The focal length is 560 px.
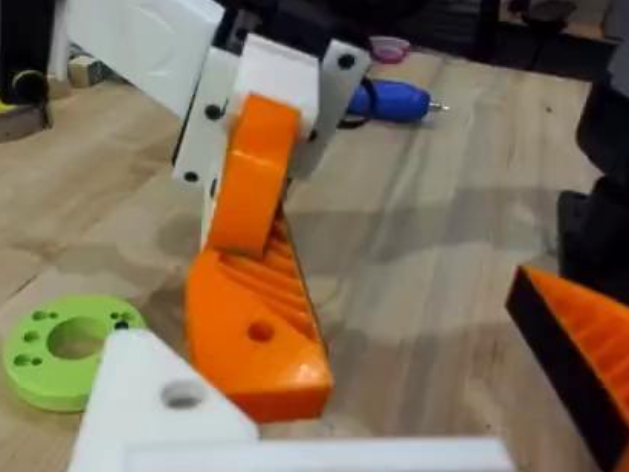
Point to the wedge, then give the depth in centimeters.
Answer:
[251, 303], 16.7 centimeters

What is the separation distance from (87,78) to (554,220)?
0.571 meters

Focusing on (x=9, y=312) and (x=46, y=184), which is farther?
(x=46, y=184)

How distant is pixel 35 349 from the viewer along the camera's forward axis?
32.5cm

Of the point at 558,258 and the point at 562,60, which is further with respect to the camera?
the point at 562,60

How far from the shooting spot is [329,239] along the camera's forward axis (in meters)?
0.489

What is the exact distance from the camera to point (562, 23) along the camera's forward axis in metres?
1.669

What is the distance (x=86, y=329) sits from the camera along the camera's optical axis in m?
0.354

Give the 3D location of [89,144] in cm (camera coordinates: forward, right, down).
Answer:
(58.3, -24.3, -9.9)

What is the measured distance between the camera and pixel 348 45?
0.776ft

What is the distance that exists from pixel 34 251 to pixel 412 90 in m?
0.461

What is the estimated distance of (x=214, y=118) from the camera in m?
0.250

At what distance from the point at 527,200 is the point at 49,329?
459mm

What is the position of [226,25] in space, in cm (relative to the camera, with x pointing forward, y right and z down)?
(24.3, -3.9, -9.2)

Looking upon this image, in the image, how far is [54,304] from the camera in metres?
0.357

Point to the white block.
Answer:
[156,400]

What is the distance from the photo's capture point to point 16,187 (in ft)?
1.647

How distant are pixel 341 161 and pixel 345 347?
274mm

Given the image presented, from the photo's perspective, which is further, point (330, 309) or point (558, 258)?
point (558, 258)
